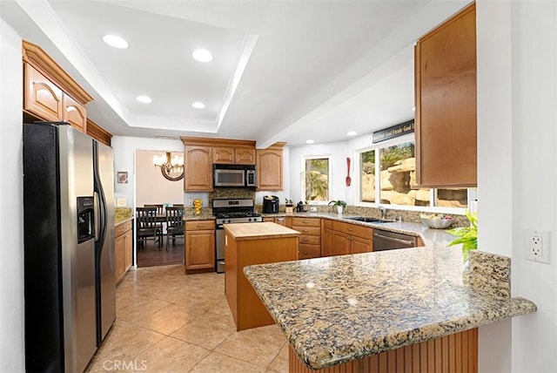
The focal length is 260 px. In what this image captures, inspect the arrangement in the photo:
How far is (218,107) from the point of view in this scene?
11.7 feet

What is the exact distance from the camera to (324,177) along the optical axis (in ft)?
17.2

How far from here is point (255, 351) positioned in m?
2.10

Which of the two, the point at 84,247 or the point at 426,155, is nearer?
the point at 426,155

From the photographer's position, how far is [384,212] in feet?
13.2

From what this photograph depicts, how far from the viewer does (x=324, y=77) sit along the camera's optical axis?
2.18 metres

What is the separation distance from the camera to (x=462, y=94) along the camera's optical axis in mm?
1062

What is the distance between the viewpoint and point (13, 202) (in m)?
1.51

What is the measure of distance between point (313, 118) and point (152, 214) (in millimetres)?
4518

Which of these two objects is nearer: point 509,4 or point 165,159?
point 509,4

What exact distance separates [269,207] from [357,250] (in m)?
1.91

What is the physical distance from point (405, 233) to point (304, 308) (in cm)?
234

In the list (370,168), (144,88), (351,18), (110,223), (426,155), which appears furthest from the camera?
(370,168)

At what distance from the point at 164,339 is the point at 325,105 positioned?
257 cm

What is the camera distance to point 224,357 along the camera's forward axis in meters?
2.02

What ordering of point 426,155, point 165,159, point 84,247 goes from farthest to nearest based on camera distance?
point 165,159 → point 84,247 → point 426,155

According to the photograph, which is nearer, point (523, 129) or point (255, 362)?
point (523, 129)

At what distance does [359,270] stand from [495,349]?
1.83 ft

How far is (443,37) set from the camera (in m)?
1.11

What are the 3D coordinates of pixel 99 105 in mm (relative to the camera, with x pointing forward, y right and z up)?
(2807, -1954, 889)

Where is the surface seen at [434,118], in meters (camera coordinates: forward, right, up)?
(1.14, 0.69, 0.30)

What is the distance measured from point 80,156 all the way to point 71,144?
128 mm

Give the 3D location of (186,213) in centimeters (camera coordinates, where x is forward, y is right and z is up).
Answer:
(464, -166, -48)
